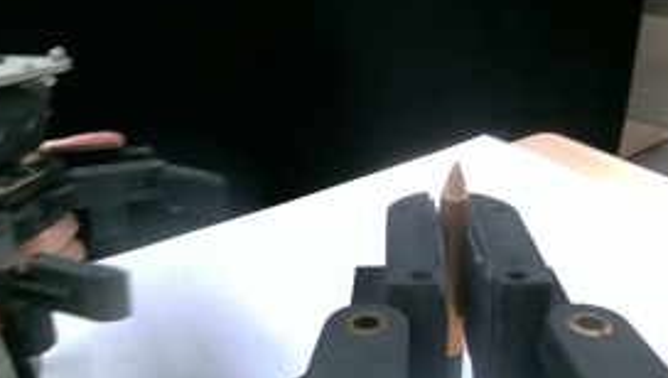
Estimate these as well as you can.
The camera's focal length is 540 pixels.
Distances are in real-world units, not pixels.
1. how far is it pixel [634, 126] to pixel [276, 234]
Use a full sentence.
In the real scene, pixel [634, 126] and pixel [276, 234] are separated by 180.0cm, point to point.
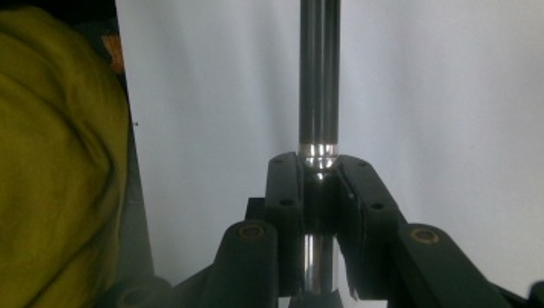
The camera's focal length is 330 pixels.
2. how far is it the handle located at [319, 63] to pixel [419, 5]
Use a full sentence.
In the real scene, the handle located at [319, 63] and pixel [419, 5] are separated by 13.2cm, point to point.
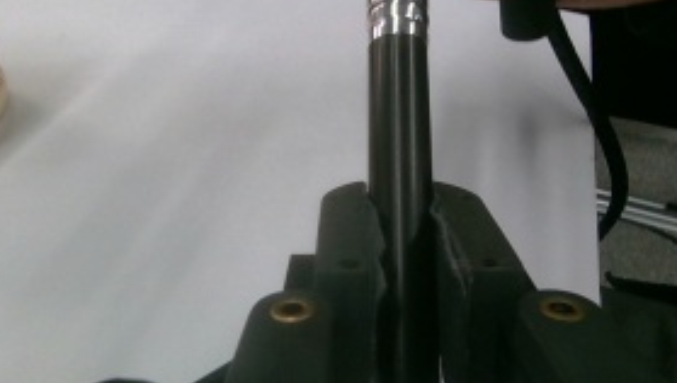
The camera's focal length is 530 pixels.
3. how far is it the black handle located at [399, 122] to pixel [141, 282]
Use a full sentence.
In the real scene, the black handle located at [399, 122] and pixel [141, 282] are separated by 17.0cm, point to point.
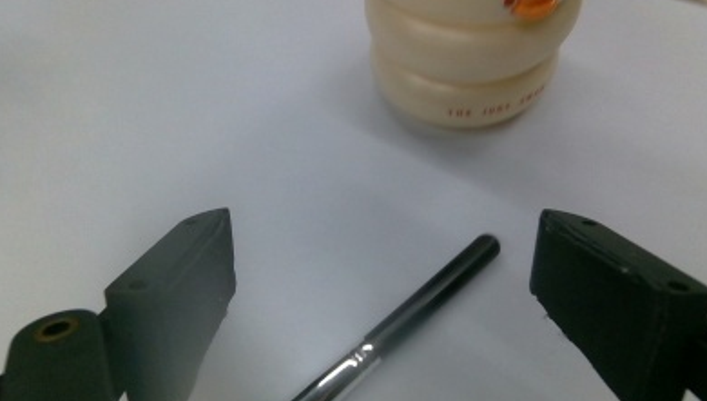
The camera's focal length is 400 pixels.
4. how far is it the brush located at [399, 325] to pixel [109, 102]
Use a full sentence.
In the real scene, the brush located at [399, 325] and pixel [109, 102] are separated by 24.4cm, point to point.
